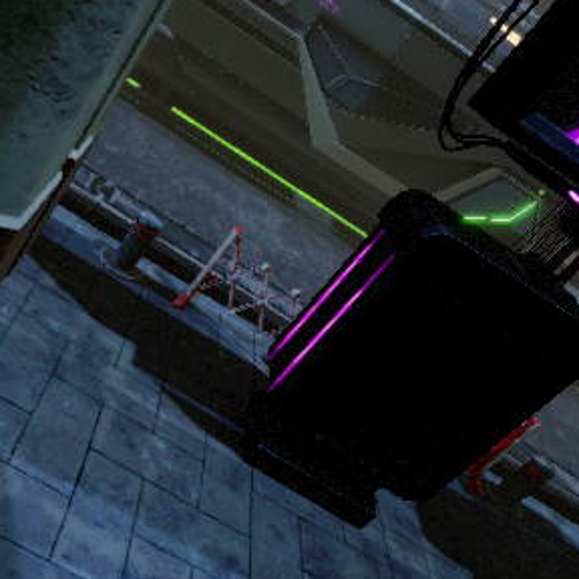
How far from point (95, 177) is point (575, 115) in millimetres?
5447

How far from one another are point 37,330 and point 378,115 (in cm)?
984

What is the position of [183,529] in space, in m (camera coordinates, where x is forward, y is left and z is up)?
(4.09, 0.69, -1.48)

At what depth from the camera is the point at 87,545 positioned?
352 centimetres

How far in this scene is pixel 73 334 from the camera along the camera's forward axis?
469cm

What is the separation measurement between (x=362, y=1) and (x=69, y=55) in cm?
1029

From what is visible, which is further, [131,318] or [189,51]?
[189,51]

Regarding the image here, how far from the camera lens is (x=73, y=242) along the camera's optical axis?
18.3ft

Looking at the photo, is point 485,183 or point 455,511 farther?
point 485,183

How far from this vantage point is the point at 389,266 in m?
4.28

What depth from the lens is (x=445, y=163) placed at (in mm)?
13483

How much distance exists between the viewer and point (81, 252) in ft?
18.2

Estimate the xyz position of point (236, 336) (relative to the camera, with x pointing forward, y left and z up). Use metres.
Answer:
(6.24, 0.56, -0.43)

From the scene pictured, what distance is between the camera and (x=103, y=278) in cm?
549

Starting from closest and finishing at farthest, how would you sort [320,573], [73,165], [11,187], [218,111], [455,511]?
[11,187]
[73,165]
[320,573]
[455,511]
[218,111]

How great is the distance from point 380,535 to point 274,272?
5972 millimetres

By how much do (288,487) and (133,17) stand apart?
12.1 ft

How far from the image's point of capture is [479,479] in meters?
7.16

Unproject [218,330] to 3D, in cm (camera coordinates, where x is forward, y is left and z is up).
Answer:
(611, 72, -37)

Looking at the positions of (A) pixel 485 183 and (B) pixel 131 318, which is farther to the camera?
(A) pixel 485 183

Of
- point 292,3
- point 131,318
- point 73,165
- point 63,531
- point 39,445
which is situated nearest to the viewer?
point 63,531

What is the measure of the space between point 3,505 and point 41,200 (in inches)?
65.6

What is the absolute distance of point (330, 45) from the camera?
1209 cm
